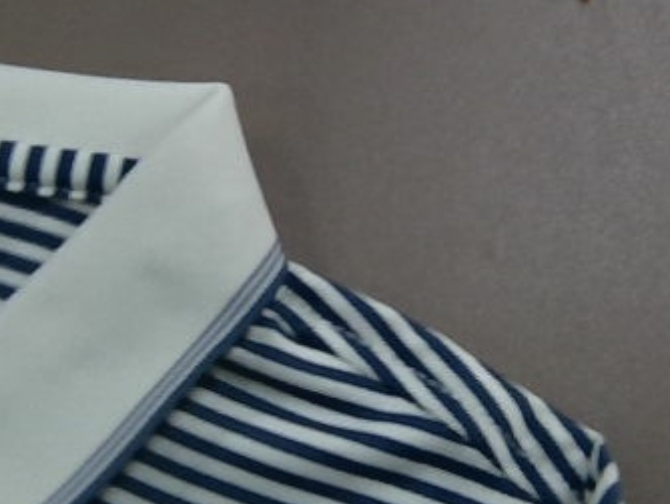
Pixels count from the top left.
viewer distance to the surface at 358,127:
21.4 cm
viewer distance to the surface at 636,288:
20.4 cm
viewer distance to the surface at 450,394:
18.9 cm
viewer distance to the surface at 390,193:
21.0 cm
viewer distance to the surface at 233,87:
21.7 cm
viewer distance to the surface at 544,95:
21.8 cm
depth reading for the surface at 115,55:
21.9 cm
